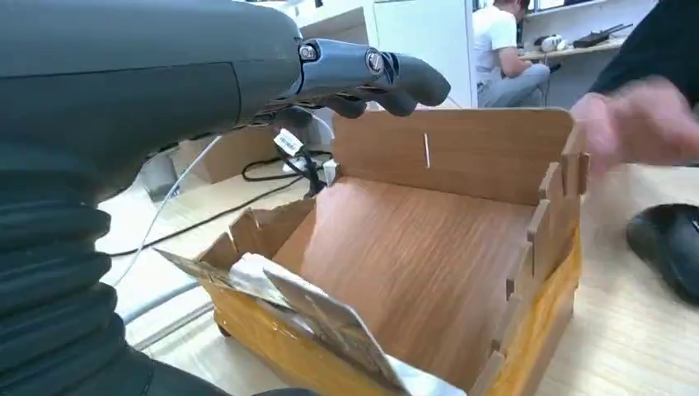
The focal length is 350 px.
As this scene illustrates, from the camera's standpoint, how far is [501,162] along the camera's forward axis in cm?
21.9

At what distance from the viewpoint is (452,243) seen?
226 millimetres

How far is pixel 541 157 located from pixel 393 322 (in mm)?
128

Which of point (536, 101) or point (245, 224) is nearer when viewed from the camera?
point (245, 224)

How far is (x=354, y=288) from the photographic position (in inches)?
9.15

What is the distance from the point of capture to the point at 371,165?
11.49 inches

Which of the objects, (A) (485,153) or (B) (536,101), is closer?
(A) (485,153)

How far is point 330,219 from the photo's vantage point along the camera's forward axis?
285 mm

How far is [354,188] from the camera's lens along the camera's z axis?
300 millimetres

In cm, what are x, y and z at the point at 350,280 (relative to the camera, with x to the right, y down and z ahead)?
(-0.3, 5.4, 23.8)

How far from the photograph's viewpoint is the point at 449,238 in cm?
23.0

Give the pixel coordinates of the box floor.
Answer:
[413,264]

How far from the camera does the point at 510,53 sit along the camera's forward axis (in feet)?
5.68

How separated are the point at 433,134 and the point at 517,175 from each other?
60 mm

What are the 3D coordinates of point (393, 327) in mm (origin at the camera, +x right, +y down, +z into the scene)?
(22, 74, 204)

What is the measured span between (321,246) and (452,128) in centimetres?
12.6

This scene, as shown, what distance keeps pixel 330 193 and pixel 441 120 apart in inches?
4.61

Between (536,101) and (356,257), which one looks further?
(536,101)
